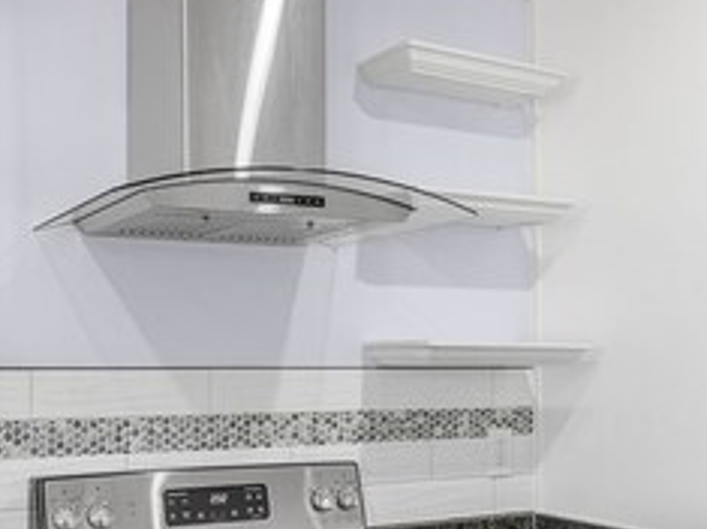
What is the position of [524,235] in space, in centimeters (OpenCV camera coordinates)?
(44, -7, 273)

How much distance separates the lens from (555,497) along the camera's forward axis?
8.51ft

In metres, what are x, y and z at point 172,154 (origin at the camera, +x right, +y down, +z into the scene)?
(-0.35, -0.21, 1.86)

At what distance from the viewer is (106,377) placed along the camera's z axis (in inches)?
78.3

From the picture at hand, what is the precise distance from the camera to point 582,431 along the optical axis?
254 centimetres

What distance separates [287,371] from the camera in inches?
88.9

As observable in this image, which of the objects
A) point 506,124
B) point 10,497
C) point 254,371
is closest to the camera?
point 10,497

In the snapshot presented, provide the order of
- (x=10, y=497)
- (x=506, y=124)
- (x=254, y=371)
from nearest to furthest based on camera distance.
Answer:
(x=10, y=497) < (x=254, y=371) < (x=506, y=124)

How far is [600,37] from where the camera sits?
2.60 meters

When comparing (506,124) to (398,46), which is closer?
(398,46)

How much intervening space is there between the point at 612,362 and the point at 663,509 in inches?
14.4

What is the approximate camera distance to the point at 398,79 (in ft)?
7.92

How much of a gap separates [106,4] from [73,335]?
2.31 ft

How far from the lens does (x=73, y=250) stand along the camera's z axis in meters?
1.98

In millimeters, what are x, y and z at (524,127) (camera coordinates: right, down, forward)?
(434, -353, 2757)

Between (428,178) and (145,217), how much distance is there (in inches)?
36.9

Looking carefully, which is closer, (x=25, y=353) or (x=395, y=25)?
(x=25, y=353)

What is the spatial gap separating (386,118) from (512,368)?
72 cm

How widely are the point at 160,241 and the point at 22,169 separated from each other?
1.10 feet

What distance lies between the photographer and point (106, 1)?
207 centimetres

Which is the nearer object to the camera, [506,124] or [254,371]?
[254,371]

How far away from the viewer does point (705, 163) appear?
232cm

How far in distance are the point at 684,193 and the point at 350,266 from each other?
0.75m
